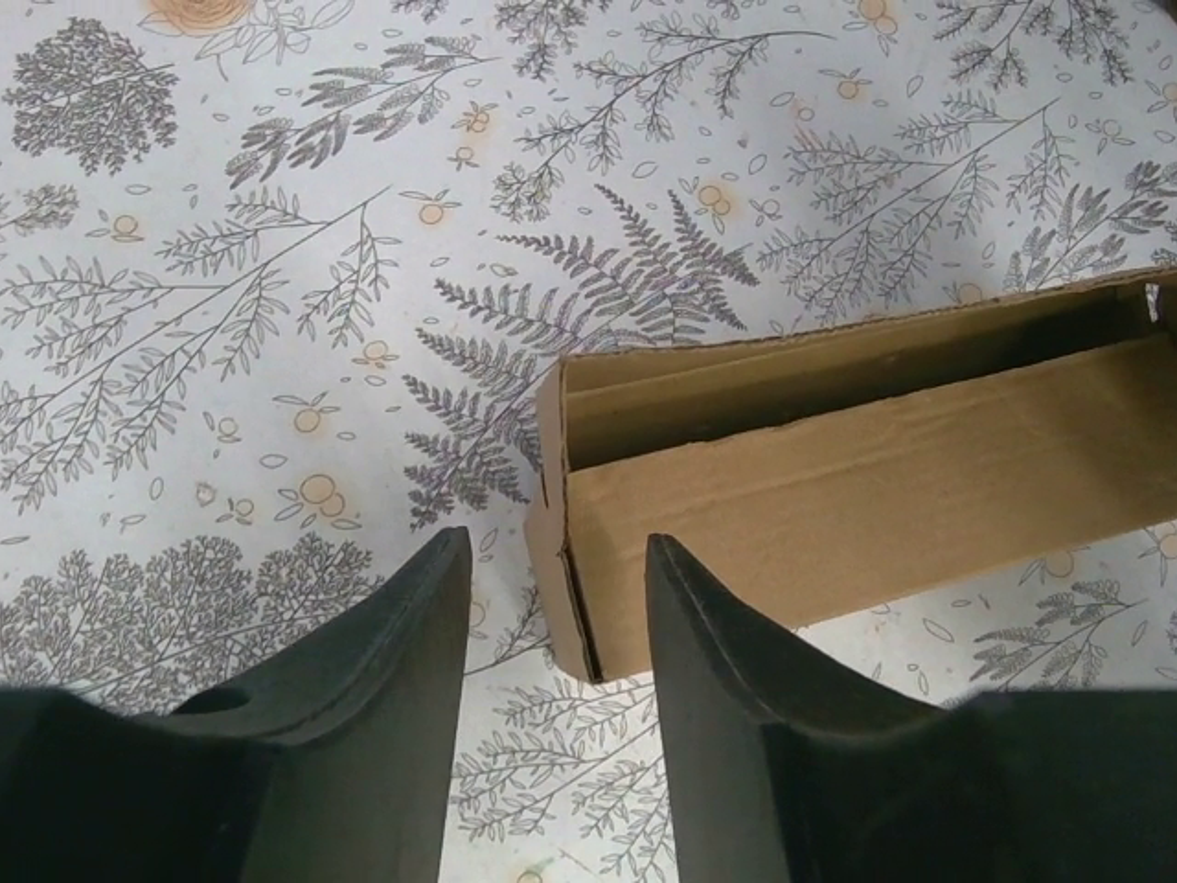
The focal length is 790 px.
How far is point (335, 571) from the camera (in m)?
0.263
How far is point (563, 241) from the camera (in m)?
0.294
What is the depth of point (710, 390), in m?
0.208
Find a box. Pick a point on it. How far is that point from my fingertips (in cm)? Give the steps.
Where the fingertips would meet: pixel (562, 550), depth ≈ 14.9 cm
Box: pixel (876, 458), depth ≈ 19.4 cm
Forward = object depth − fingertip depth = 19.4 − 14.9 = 4.5 cm
Right of the fingertips ≈ 7.6 cm
Down from the fingertips ≈ -1.7 cm
Straight-line distance = √(forward² + right² + down²) = √(4.5² + 7.6² + (-1.7)²) = 9.0 cm
